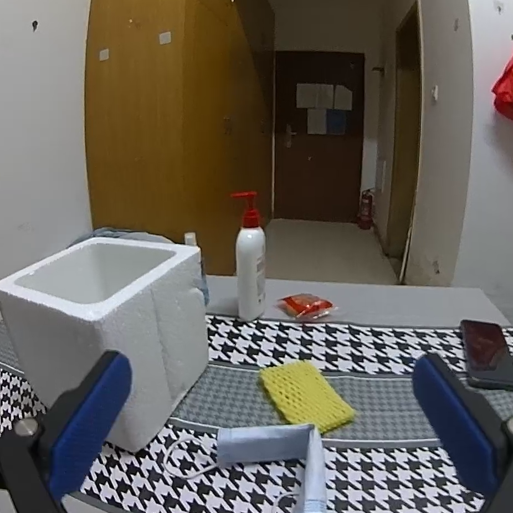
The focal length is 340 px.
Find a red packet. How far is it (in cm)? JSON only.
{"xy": [307, 307], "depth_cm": 53.0}
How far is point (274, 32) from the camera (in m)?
3.359
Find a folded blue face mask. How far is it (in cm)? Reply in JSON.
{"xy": [282, 456], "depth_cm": 28.0}
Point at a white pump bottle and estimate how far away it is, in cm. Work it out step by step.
Position in the image: (251, 268)
Opposite edges: (248, 191), (253, 320)
Size in the image = sqrt((253 - 248)**2 + (320 - 191)**2) = 129 px
Actual size ~ 20.1 cm
Depth = focal length * actual size / size in the image = 340 * 20.1 / 129 = 53.0 cm
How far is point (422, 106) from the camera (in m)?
1.847
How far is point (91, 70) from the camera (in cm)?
140.2
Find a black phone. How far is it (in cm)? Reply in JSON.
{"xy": [490, 354], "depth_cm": 40.3}
